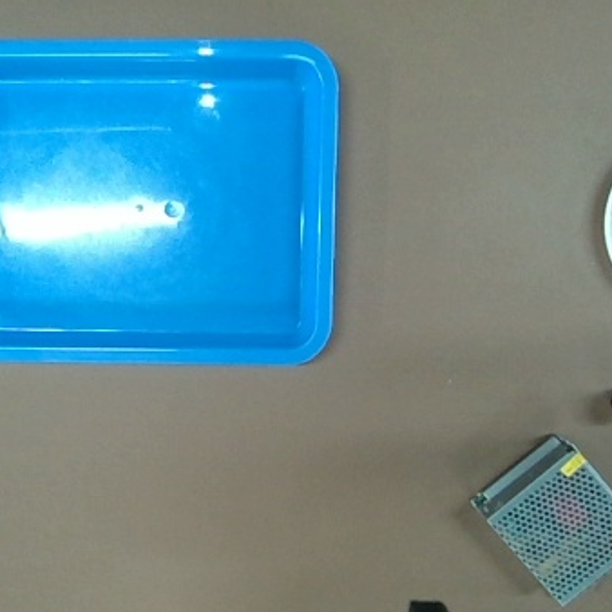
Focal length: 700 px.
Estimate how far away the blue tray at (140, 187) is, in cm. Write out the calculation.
Physical size: about 26.3 cm
Edge pixels: (135, 40), (135, 361)
Apparent size = 361 - 40 = 321 px
Depth = focal length * physical size / apparent size = 700 * 26.3 / 321 = 57.4 cm
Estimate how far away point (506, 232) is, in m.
0.612
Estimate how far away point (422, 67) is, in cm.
59.3
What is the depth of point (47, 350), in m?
0.607
